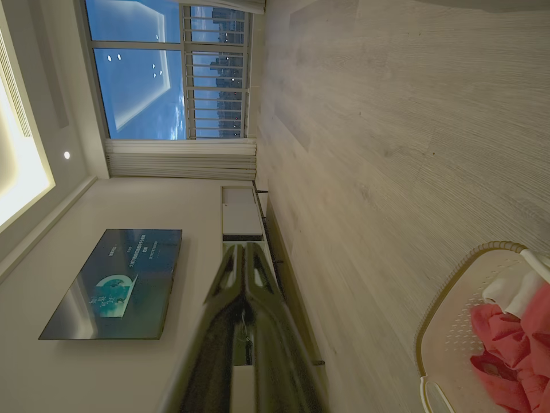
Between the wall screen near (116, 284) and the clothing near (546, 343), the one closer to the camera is the clothing.
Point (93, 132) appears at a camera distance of 3.75 m.
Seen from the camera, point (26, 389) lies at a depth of 1.39 m.
